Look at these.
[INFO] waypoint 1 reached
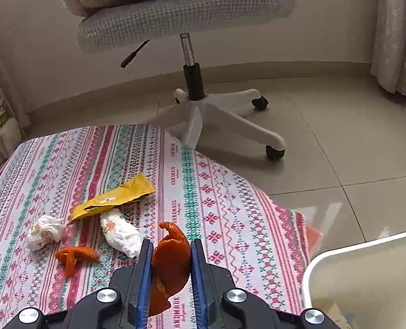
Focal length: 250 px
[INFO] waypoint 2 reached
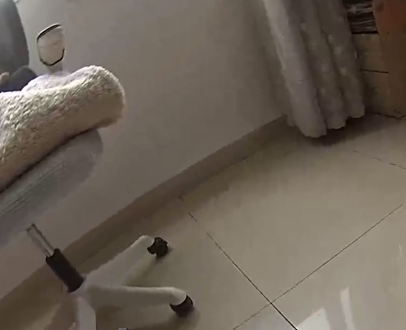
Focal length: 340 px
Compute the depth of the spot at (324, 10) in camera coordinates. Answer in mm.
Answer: 1127 mm
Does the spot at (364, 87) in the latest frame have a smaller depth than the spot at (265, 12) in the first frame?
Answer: No
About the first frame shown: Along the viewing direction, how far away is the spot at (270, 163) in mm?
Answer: 776 mm
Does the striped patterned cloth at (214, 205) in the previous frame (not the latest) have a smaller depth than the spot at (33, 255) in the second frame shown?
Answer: Yes
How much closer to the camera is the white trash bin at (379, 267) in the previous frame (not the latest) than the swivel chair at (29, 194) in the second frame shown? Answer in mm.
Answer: 268 mm
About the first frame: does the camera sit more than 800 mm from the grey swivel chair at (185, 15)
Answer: No
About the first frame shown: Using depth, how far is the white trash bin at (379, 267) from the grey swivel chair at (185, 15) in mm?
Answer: 499 mm
